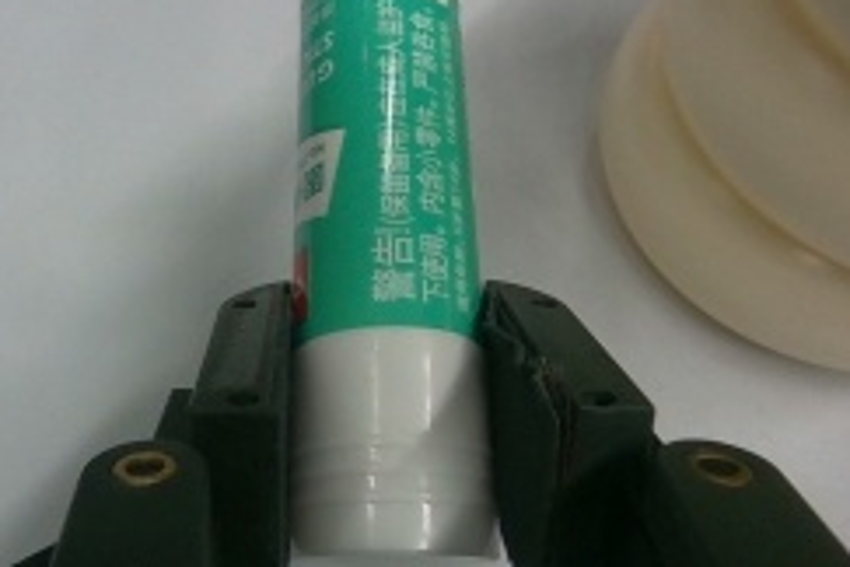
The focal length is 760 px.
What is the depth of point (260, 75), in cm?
18.9
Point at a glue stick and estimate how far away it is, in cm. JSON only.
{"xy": [390, 369], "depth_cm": 9.0}
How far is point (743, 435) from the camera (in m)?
0.154
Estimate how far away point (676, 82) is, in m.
0.134
